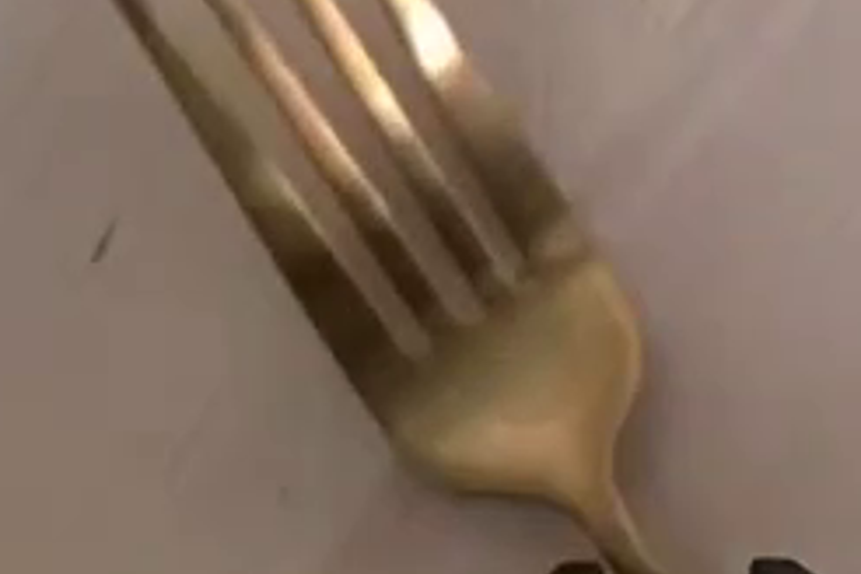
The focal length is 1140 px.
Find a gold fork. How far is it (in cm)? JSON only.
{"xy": [498, 386], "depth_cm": 11.2}
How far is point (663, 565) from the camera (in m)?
0.120
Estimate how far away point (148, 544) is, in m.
0.113
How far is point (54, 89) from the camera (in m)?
0.105
